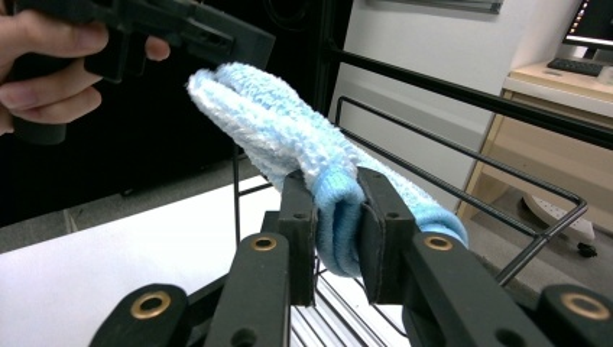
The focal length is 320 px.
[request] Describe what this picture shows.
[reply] A black gripper pinches a fluffy light blue cloth near a black wire rack, while a hand holds another black tool at the upper left and a desk with a keyboard stands in the background.
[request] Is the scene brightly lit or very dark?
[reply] Brightly lit.
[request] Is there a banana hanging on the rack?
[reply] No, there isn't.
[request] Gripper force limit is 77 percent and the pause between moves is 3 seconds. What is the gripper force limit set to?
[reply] The gripper force limit is 77 percent.
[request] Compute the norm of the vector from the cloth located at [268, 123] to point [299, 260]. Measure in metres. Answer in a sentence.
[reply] The actual distance between the cloth located at [268, 123] and point [299, 260] is close to 0.05 m.
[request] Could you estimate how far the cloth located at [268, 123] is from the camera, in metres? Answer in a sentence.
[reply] The camera is separated from the cloth located at [268, 123] by 0.11 m.
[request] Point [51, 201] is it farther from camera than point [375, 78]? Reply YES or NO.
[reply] NO.
